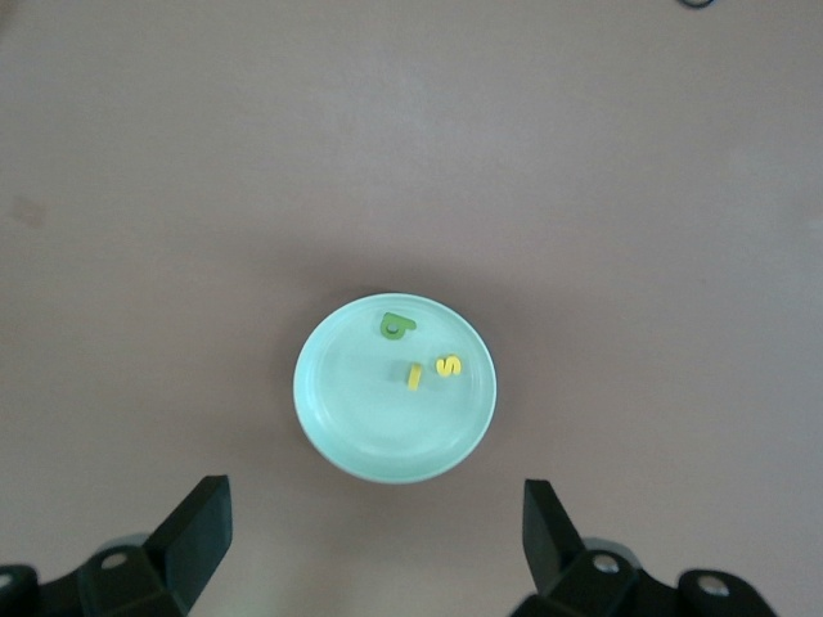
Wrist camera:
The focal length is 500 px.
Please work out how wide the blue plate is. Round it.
About 0.20 m.

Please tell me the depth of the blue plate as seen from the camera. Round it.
About 0.51 m.

